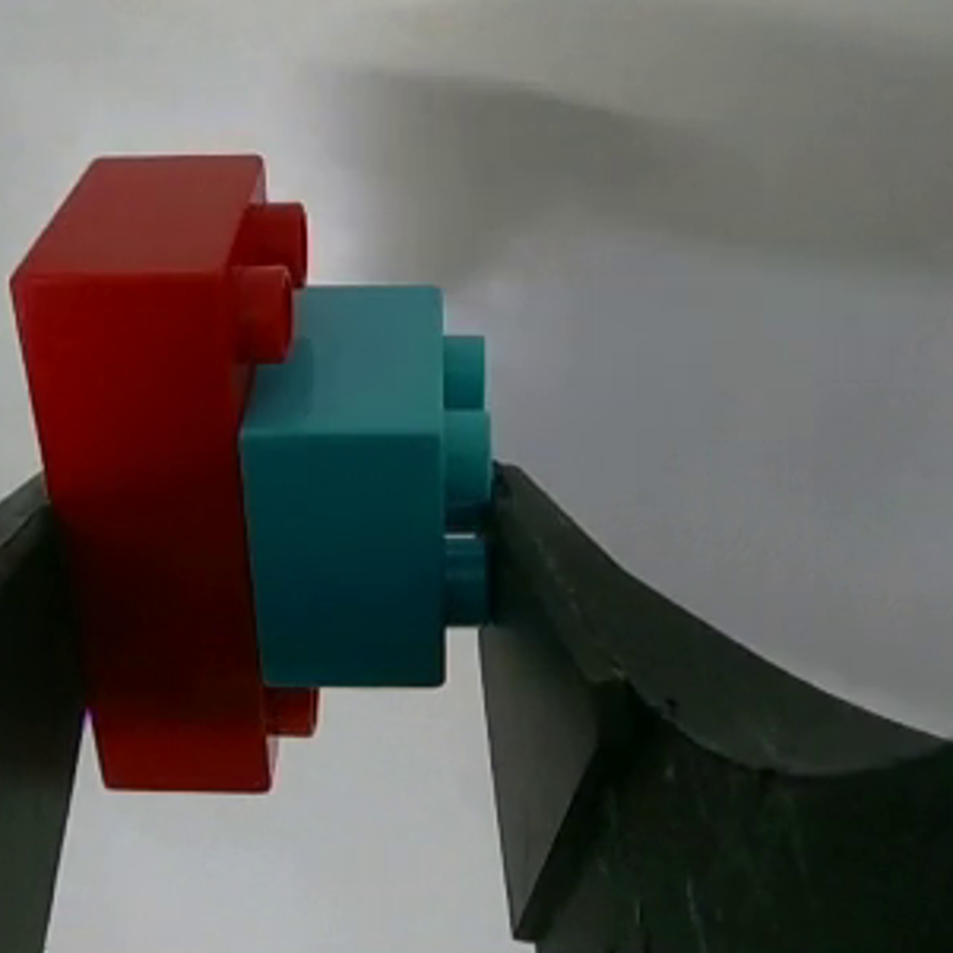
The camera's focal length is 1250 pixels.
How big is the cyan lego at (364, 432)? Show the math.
Actual size ≈ 4.1 cm
Opposite edges: (364, 289), (364, 685)
Size in pixels = 685 - 289 = 396 px
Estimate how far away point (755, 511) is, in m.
0.20
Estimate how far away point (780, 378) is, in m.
0.18
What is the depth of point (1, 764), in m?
0.10
